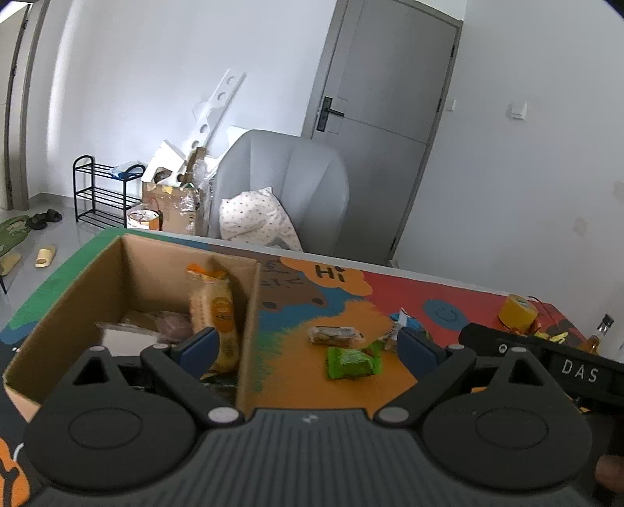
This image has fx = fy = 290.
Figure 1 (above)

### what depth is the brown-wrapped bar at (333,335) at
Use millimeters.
338

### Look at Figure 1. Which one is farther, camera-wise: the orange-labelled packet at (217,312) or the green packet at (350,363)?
green packet

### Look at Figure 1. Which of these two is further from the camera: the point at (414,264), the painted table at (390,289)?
point at (414,264)

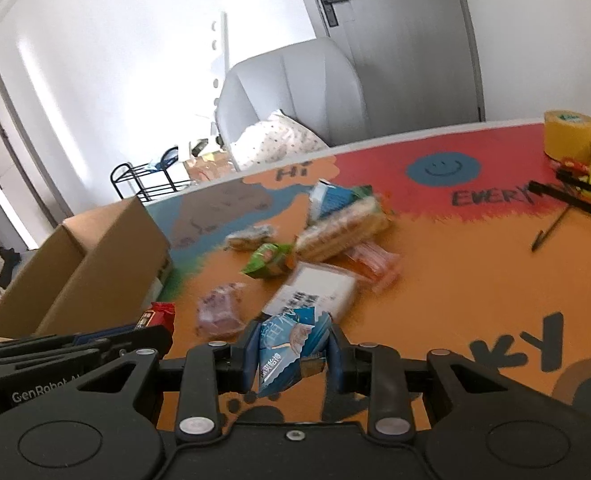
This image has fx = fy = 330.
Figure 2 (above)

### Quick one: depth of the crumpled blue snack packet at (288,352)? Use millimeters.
119

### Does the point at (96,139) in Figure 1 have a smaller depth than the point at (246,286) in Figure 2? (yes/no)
no

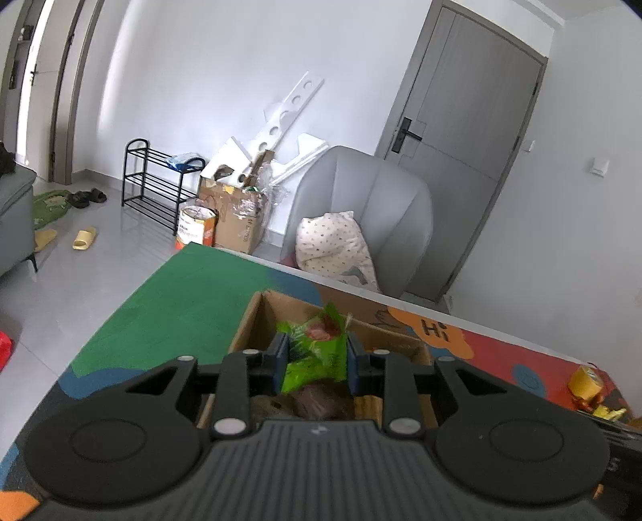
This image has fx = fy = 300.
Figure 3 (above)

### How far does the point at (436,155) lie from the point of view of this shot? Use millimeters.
1675

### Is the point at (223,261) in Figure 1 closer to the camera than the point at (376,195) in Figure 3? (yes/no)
yes

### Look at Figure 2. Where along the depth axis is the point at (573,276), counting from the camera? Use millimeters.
195

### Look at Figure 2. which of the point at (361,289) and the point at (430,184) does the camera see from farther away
point at (430,184)

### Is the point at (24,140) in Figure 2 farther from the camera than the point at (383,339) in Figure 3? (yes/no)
yes

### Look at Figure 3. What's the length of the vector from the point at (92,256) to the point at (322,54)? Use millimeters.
1787

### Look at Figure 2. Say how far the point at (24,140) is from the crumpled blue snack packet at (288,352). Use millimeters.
3081

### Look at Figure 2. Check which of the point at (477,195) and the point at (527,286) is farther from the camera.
point at (477,195)

